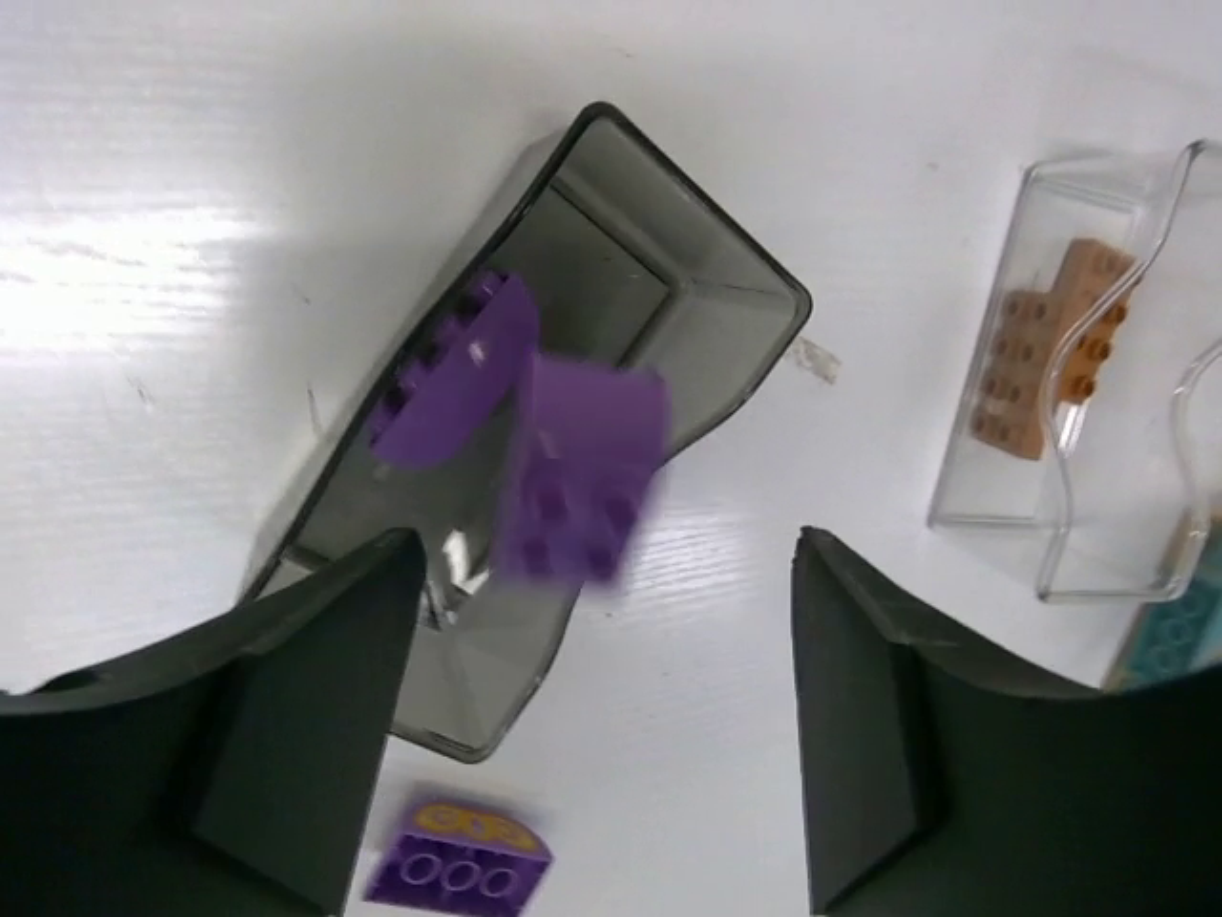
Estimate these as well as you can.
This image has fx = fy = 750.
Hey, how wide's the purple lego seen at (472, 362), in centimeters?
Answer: 2.5
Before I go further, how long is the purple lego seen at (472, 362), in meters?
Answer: 0.060
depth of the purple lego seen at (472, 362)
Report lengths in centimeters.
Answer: 20.3
